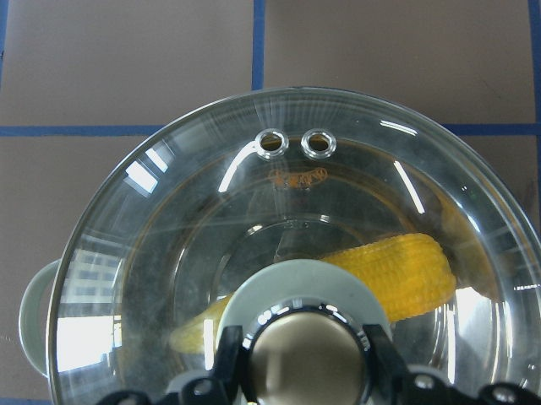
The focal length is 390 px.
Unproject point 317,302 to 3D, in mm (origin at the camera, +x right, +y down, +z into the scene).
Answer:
(15, 37, 142)

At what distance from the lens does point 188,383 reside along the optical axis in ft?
0.365

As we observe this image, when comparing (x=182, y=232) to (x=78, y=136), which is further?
(x=78, y=136)

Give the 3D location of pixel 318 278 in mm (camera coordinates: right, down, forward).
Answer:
(17, 32, 160)

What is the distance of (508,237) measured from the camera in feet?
0.624

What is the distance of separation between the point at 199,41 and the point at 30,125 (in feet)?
0.562

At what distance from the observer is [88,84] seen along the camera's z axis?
35.4 centimetres

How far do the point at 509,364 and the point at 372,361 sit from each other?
0.103 m

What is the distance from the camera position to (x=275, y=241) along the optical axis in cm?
27.1

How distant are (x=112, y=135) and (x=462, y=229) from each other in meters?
0.291

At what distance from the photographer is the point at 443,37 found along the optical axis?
1.113 ft

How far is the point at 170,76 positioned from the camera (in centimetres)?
35.0

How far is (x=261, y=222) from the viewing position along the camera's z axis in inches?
10.13

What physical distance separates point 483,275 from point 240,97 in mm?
156

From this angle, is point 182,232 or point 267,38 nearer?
point 182,232

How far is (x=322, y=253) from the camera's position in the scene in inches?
10.93

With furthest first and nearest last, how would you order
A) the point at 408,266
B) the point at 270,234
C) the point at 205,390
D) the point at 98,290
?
the point at 270,234 > the point at 408,266 > the point at 98,290 > the point at 205,390
